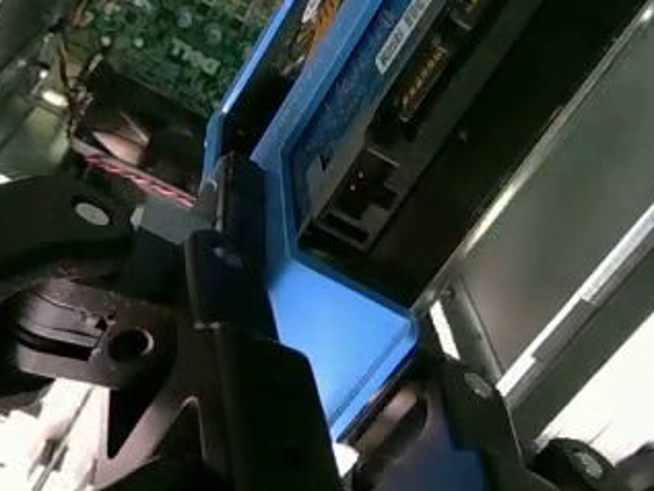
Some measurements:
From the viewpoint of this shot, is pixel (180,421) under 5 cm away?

no

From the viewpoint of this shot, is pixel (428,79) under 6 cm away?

no

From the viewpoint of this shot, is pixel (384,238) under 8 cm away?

no

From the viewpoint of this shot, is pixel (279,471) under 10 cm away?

yes

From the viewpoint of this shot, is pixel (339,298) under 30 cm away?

yes

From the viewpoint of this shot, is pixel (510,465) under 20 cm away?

yes

